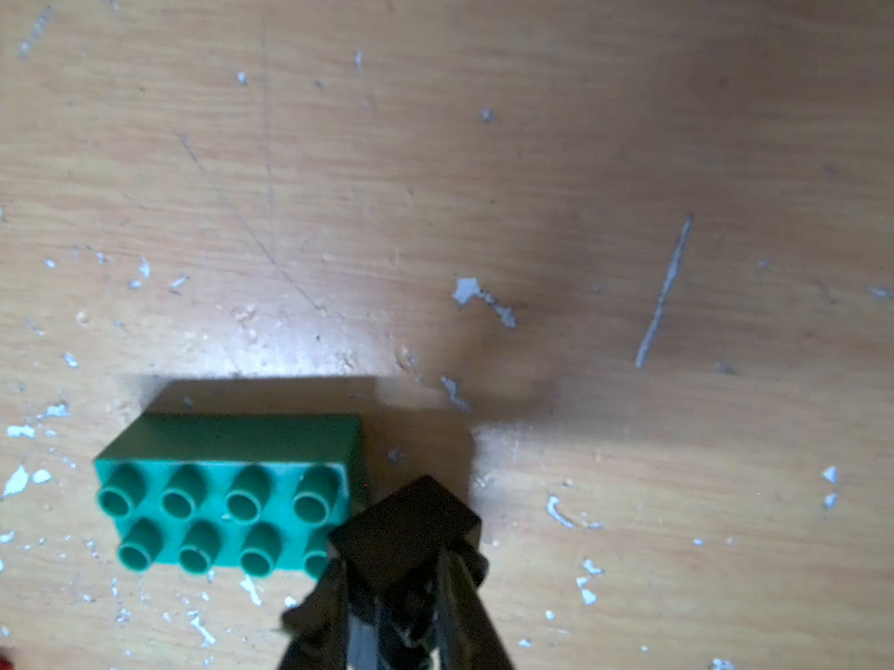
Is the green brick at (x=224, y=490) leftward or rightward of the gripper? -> Should be left.
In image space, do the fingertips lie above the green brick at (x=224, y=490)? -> No.
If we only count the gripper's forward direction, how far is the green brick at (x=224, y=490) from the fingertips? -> 0.4 inches in the pointing direction.
